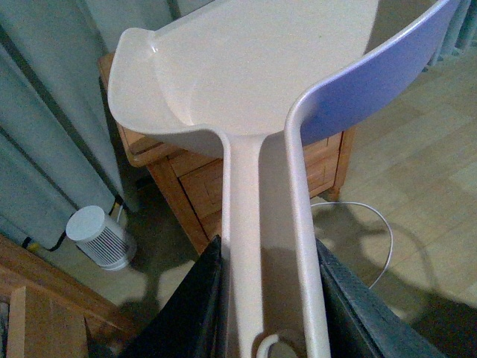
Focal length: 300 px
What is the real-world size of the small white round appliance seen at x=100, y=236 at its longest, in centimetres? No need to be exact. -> around 21 cm
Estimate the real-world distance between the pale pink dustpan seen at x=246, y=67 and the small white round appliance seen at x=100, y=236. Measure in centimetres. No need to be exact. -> around 70 cm
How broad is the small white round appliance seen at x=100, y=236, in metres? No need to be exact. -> around 0.11 m
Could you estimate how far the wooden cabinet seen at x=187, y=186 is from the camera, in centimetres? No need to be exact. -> around 56 cm
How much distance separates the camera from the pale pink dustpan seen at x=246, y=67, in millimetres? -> around 225 mm
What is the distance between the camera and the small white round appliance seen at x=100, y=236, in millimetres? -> around 773 mm
